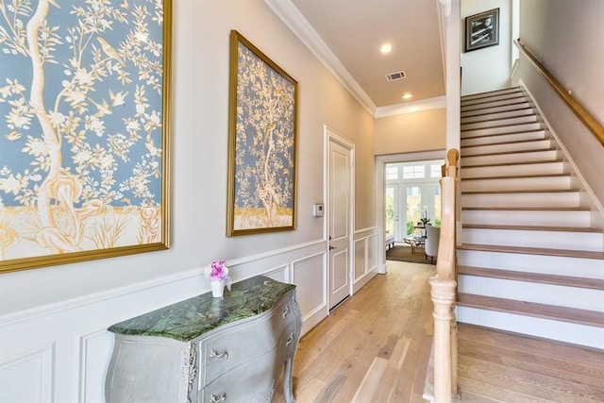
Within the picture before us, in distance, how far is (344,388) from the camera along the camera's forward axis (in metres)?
1.88

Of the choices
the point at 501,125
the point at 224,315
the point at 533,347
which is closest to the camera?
the point at 224,315

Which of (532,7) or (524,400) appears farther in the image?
(532,7)

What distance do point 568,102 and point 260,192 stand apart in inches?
123

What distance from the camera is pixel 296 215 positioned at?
8.30 feet

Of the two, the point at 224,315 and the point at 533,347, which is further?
the point at 533,347

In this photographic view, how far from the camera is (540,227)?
95.4 inches

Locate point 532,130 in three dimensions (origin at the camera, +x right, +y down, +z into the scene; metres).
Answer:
(3.16, -0.97, 3.66)

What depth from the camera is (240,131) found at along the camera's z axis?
6.10ft

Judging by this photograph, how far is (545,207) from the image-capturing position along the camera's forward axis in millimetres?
2688

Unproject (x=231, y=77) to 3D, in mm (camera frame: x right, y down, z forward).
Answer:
(-469, -825, 1779)

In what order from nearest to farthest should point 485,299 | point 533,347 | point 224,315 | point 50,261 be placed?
point 50,261 → point 224,315 → point 533,347 → point 485,299

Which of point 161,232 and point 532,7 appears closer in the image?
point 161,232

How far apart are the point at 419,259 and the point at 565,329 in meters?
4.67

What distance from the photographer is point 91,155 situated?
1.11 m

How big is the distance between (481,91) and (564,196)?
458 centimetres

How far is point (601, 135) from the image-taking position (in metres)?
2.06

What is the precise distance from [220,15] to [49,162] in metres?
1.35

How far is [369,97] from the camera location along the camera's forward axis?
4.28 m

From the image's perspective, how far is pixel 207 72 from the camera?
163 cm

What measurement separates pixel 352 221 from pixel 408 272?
217cm

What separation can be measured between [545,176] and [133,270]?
3.87 meters

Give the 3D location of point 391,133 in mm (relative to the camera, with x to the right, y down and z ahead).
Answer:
(1579, -1203, 4723)
